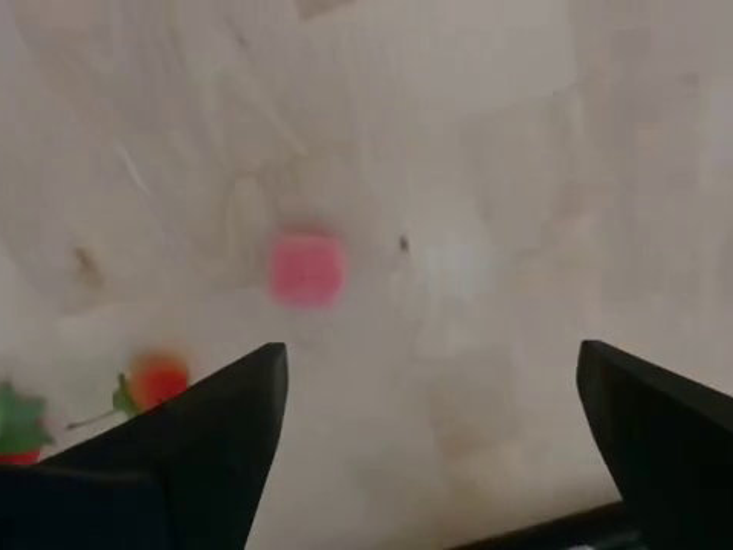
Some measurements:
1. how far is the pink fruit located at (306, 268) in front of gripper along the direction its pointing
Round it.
In the pointing direction, the distance still to close between the jaws and the pink fruit located at (306, 268) is 0.10 meters.
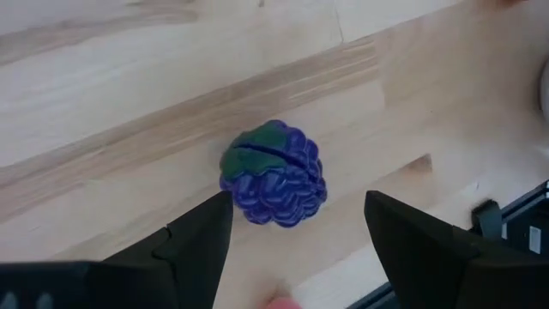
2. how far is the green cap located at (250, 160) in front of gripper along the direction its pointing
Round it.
In the pointing direction, the distance still to close between the jaws and the green cap located at (250, 160) is 0.02 meters.
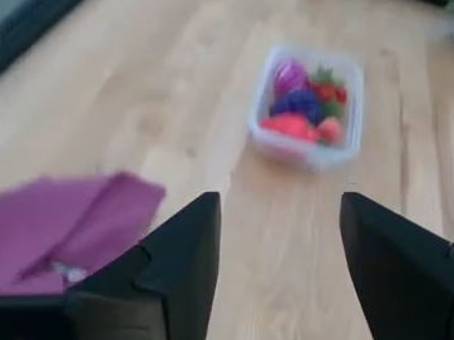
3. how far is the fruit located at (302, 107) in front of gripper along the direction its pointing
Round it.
In the pointing direction, the distance still to close between the jaws and the fruit located at (302, 107) is 0.35 meters.
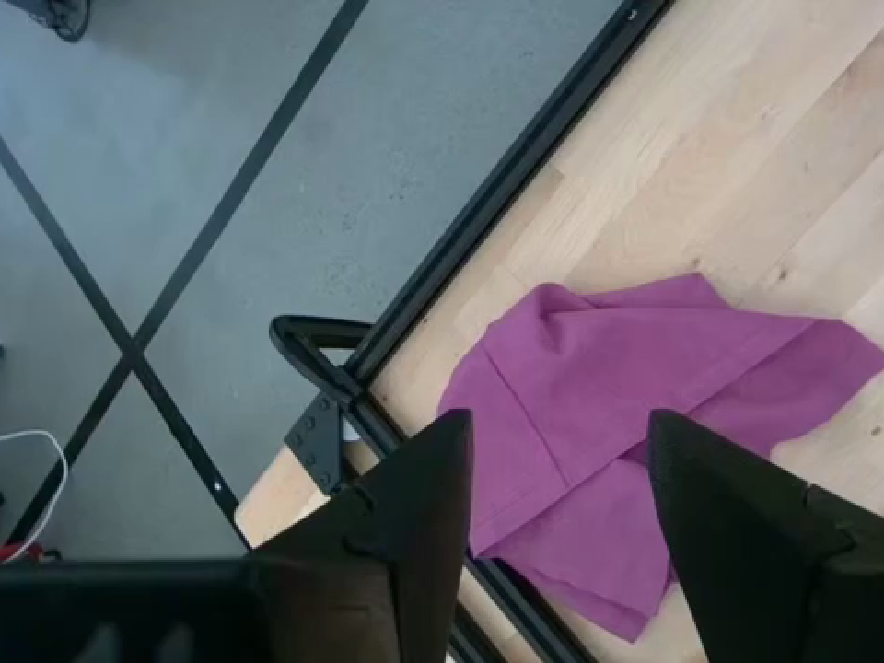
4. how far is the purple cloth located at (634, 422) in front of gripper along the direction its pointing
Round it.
In the pointing direction, the distance still to close between the jaws and the purple cloth located at (634, 422) is 0.22 meters.
